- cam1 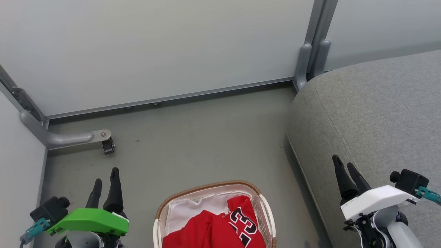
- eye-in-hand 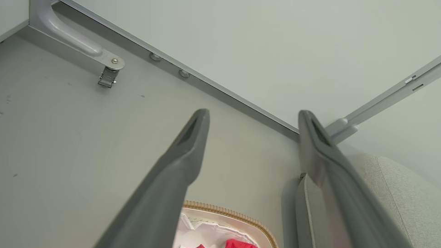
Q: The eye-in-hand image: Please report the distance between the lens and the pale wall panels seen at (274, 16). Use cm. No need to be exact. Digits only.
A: 59
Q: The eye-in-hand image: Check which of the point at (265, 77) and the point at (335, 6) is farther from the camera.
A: point at (265, 77)
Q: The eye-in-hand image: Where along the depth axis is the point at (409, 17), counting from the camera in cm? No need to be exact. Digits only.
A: 53
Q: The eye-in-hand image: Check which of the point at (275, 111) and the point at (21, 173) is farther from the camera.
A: point at (275, 111)
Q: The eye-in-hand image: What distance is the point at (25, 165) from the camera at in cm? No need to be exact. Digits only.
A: 47
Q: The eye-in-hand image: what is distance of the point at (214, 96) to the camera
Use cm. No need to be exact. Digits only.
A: 89
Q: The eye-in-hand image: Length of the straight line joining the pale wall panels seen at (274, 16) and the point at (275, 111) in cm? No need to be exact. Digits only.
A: 36
